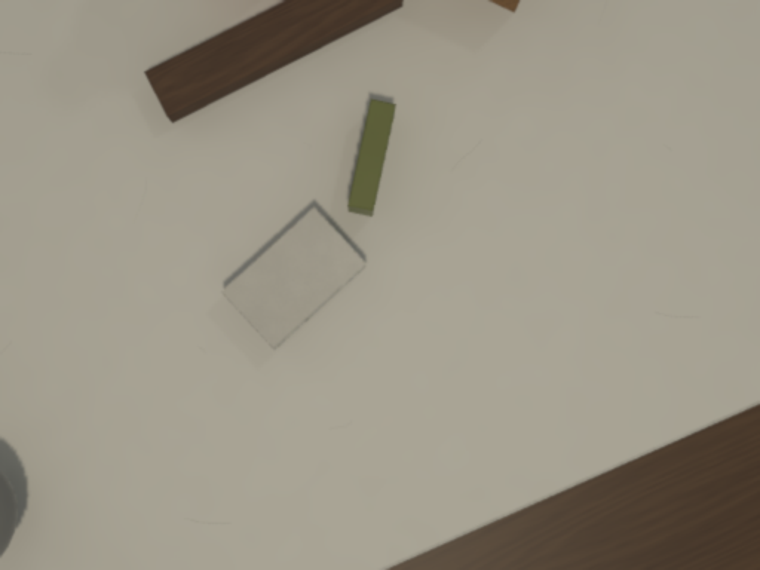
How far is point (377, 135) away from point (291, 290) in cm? 9.3 cm.
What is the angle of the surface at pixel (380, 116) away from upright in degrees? 90°.
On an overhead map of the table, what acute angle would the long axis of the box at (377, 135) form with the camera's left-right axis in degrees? 78°.
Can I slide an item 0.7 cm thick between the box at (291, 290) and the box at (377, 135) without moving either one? Yes.
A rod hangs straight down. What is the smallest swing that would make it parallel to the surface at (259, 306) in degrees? 90°.
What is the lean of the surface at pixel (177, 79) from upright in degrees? 90°.
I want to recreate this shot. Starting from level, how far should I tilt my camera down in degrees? 87°.
